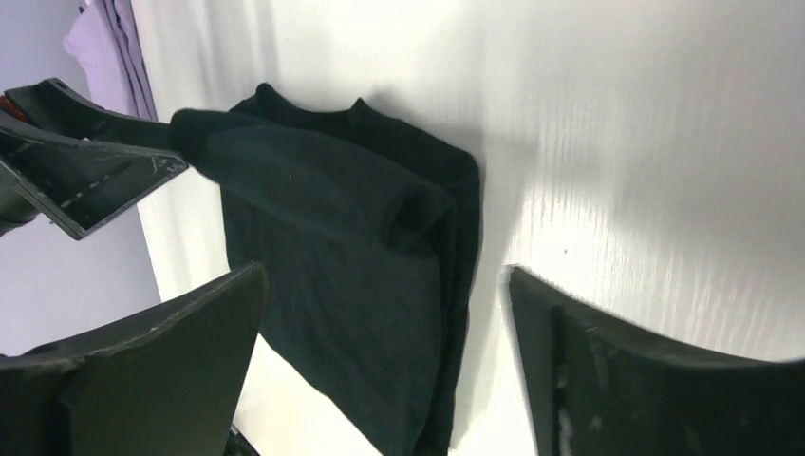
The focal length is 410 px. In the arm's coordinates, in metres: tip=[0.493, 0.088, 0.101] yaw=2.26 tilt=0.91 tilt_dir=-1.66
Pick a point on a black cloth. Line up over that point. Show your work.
Black cloth: pixel (350, 194)
Spot straight below the gripper: (496, 227)
Error right in the image: about -0.043 m
Error up in the image: about 0.020 m
Image right, in the arm's axes = (cos(yaw), sin(yaw)) = (cos(2.26), sin(2.26)) = (-0.636, 0.772)
Image up, in the arm's axes = (-sin(yaw), cos(yaw)) = (-0.772, -0.636)
Move = error right * image right + error up * image up = -0.043 * (-0.636, 0.772) + 0.020 * (-0.772, -0.636) = (0.012, -0.046) m
Target = tip + move = (0.493, 0.088) + (0.012, -0.046) = (0.505, 0.042) m
Distance to move = sqrt(0.012^2 + (-0.046)^2) = 0.048 m
Lined up to begin with (within 0.02 m)? 0.048 >= 0.02, so no
